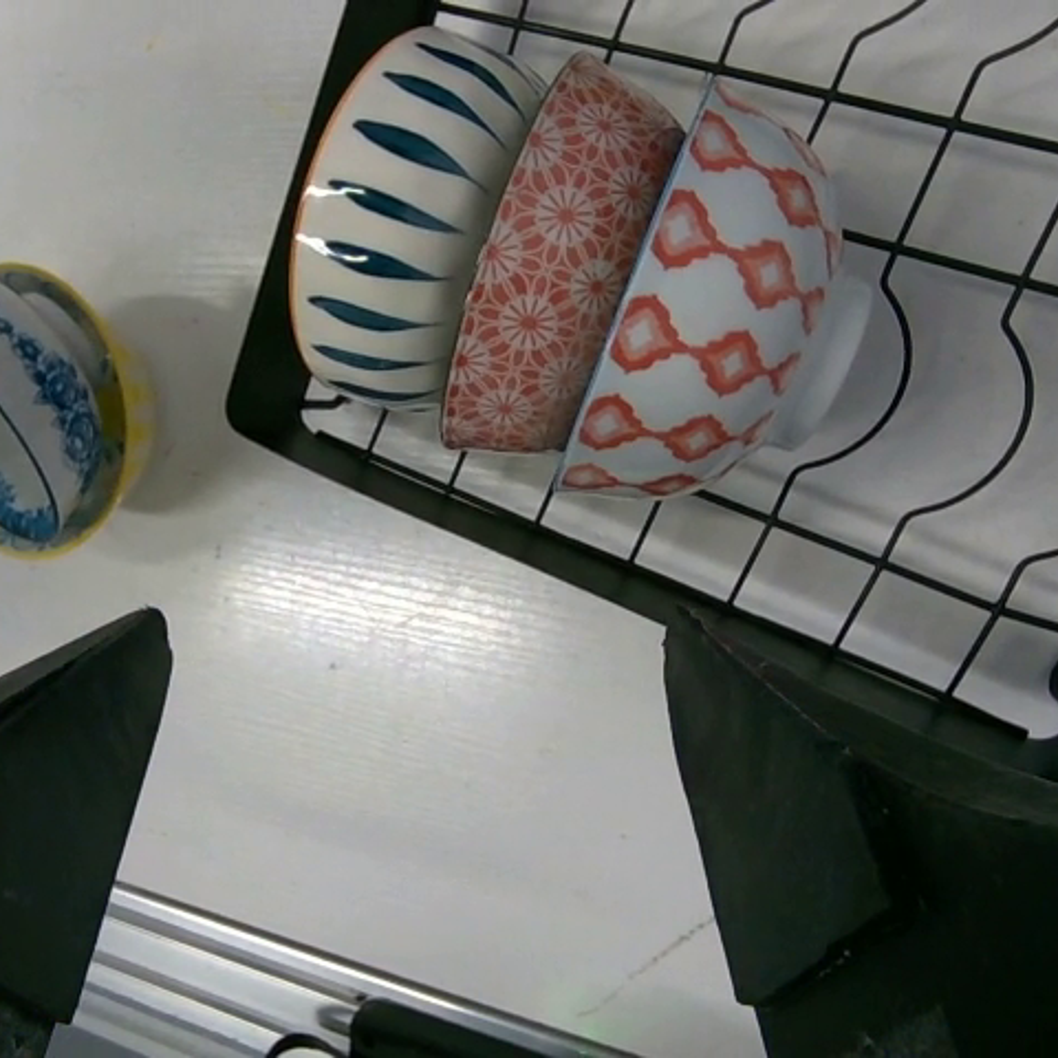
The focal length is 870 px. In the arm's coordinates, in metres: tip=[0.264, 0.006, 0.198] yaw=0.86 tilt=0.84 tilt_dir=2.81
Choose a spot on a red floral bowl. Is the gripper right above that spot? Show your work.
Red floral bowl: at (580, 199)
Going straight down, the gripper lands at: (615, 529)
Gap right in the picture ≈ 0.010 m, ignoring height (the point only appears left of the landing spot because of the viewpoint)
Gap up in the picture ≈ 0.088 m
Picture right, in the arm's axes = (cos(yaw), sin(yaw)) = (cos(0.86), sin(0.86)) = (0.652, 0.758)
Picture up, in the arm's axes = (-sin(yaw), cos(yaw)) = (-0.758, 0.652)
Move = gap right × picture right + gap up × picture up = 0.010 × (0.652, 0.758) + 0.088 × (-0.758, 0.652) = (-0.060, 0.065) m
Target = tip + move = (0.264, 0.006) + (-0.060, 0.065) = (0.204, 0.071) m
Length of the move = √((-0.060)² + 0.065²) = 0.088 m
Lined up (within 0.02 m)? 0.088 ≥ 0.02, so no
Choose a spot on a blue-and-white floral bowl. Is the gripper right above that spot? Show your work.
Blue-and-white floral bowl: at (20, 395)
Going straight down, the gripper lands at: (615, 529)
Gap right in the picture ≈ -0.188 m
Gap up in the picture ≈ 0.047 m
Picture right, in the arm's axes = (cos(yaw), sin(yaw)) = (cos(0.86), sin(0.86)) = (0.652, 0.758)
Picture up, in the arm's axes = (-sin(yaw), cos(yaw)) = (-0.758, 0.652)
Move = gap right × picture right + gap up × picture up = -0.188 × (0.652, 0.758) + 0.047 × (-0.758, 0.652) = (-0.158, -0.112) m
Target = tip + move = (0.264, 0.006) + (-0.158, -0.112) = (0.106, -0.106) m
Length of the move = √((-0.158)² + (-0.112)²) = 0.194 m
Lined up (within 0.02 m)? 0.194 ≥ 0.02, so no
